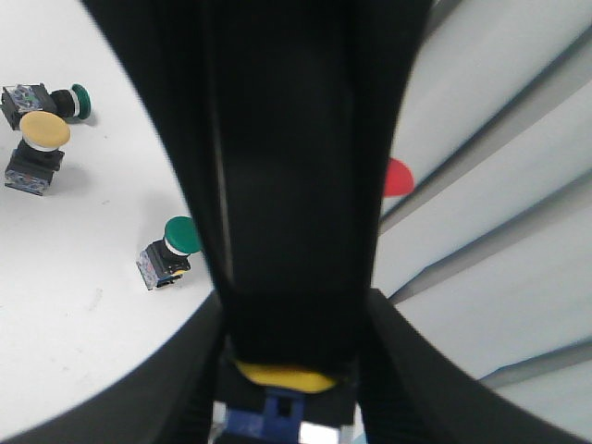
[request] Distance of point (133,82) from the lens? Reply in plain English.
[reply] It's roughly 62 millimetres from the lens.
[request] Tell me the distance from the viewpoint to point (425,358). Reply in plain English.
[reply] I'd say 82 millimetres.
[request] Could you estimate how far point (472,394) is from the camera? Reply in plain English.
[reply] Its depth is about 71 millimetres.
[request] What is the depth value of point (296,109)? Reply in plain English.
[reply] 68 millimetres, roughly.
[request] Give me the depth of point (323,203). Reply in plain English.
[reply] Maybe 77 millimetres.
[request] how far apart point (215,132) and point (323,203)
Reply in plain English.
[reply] About 21 millimetres, straight-line.
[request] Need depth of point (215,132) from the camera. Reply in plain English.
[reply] Around 69 millimetres.
